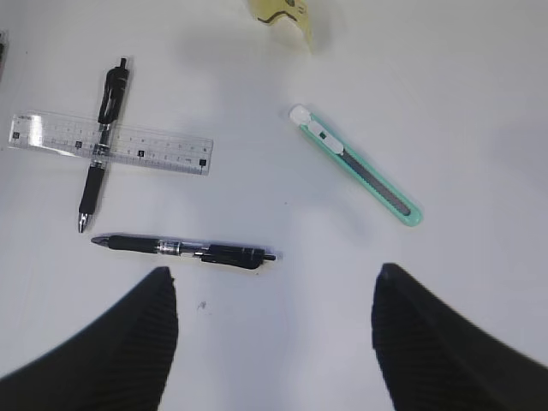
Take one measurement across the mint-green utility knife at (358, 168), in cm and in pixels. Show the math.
Actual size ≈ 12.9 cm
Endpoints: (292, 108), (419, 223)
Size in the image = √((419 - 292)² + (223 - 108)²) = 171 px
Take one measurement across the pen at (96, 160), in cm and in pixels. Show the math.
Actual size ≈ 14.7 cm
Endpoints: (79, 232), (121, 58)
Size in the image = √((121 - 79)² + (232 - 58)²) = 179 px
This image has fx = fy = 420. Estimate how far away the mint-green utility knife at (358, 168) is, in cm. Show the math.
Depth = focal length · actual size / size in the image = 420 · 12.9 / 171 = 31.7 cm
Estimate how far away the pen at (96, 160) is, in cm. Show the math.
Depth = focal length · actual size / size in the image = 420 · 14.7 / 179 = 34.5 cm
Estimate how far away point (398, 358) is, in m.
0.100
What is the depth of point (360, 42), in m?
0.339
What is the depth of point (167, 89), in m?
0.351
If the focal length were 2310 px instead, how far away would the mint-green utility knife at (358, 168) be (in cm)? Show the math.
Depth = focal length · actual size / size in the image = 2310 · 12.9 / 171 = 174.3 cm
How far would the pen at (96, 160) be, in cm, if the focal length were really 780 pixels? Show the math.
Depth = focal length · actual size / size in the image = 780 · 14.7 / 179 = 64.1 cm
